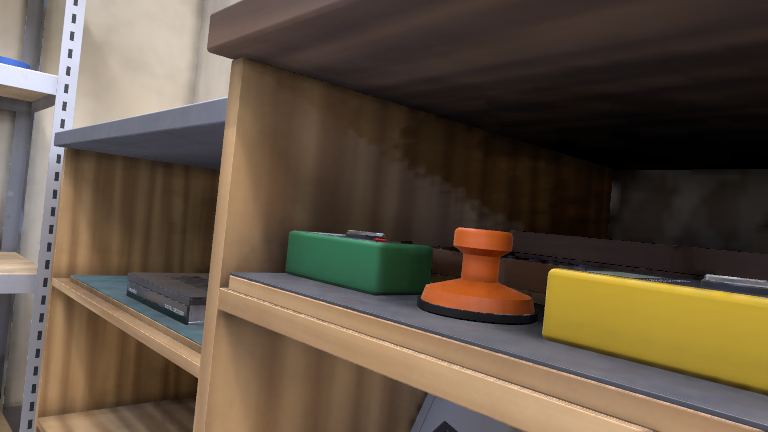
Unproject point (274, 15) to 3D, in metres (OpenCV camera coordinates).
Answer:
(-0.063, -0.116, 0.326)

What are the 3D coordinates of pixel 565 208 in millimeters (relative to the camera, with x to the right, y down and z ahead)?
(224, -9, 694)

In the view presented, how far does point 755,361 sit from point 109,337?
1.258 meters

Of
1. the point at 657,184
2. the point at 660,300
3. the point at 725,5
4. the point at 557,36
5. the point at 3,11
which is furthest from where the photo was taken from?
the point at 3,11

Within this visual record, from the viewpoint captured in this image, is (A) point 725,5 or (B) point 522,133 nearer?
(A) point 725,5

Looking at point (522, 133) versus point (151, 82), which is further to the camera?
point (151, 82)

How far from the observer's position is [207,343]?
39.8cm

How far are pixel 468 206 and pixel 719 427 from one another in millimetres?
412

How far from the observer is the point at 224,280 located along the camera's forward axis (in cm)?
39.4

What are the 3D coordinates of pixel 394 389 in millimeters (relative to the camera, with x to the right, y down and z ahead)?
(10, 158, 513)

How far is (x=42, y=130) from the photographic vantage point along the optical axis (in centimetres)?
158.6

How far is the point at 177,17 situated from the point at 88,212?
36.07 inches

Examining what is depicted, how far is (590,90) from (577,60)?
69mm

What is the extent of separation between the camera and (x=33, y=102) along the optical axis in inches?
60.44

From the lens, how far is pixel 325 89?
442 millimetres

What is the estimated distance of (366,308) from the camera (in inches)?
11.30

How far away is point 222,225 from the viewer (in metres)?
0.396

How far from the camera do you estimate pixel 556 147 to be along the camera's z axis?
2.116 ft

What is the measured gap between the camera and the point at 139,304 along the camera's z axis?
0.873 m

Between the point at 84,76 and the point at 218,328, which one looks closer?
the point at 218,328

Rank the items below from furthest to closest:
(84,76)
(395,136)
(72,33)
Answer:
(84,76) → (72,33) → (395,136)

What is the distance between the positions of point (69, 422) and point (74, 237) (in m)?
0.367

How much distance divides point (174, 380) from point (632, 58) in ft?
4.139
